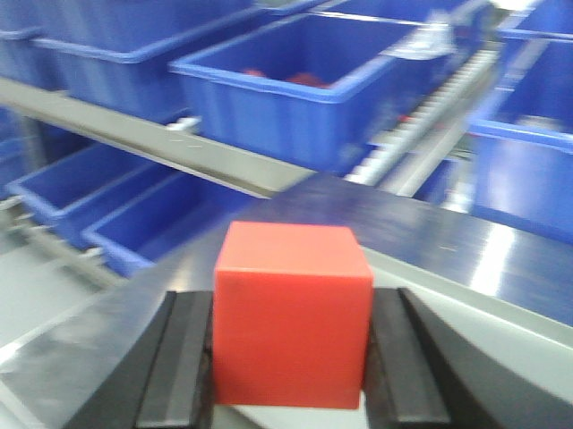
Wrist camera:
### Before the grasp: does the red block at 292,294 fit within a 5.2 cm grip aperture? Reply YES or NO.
YES.

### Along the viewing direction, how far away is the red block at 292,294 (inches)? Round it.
That's 4 in.

